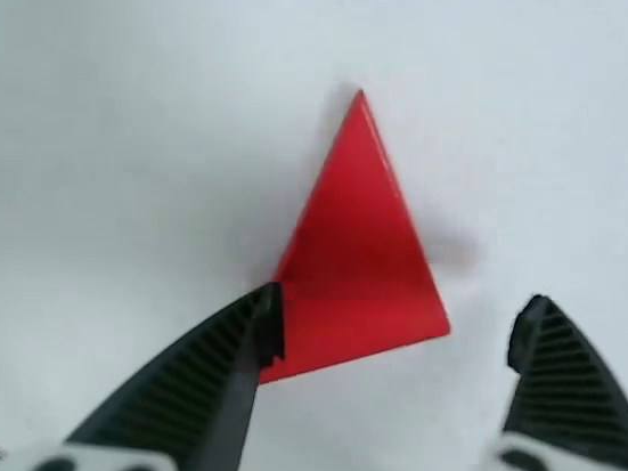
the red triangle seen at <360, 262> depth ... 14.0 cm
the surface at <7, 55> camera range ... 11.7 cm
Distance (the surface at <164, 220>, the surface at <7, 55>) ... 5.2 cm
